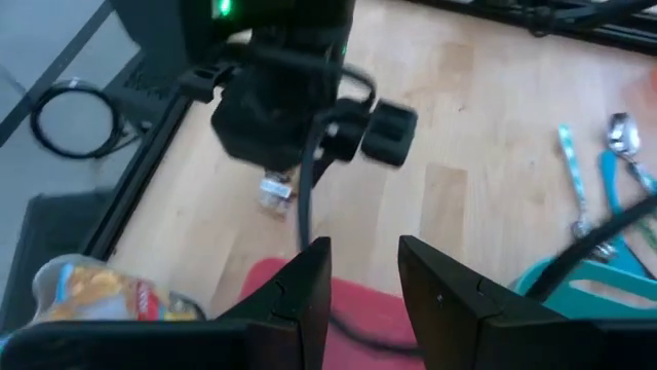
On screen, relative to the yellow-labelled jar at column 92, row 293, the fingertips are higher.
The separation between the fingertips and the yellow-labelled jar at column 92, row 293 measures 153 millimetres.
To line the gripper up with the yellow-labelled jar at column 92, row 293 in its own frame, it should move 135 millimetres left and 55 millimetres down.
